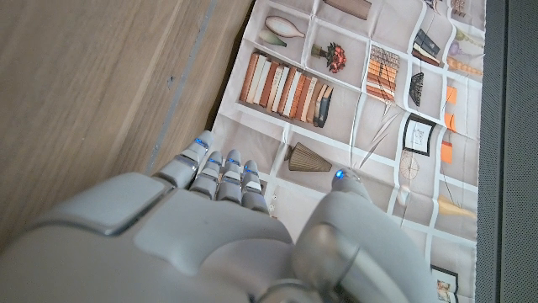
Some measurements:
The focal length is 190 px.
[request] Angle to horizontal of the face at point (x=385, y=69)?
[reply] roughly 90 deg
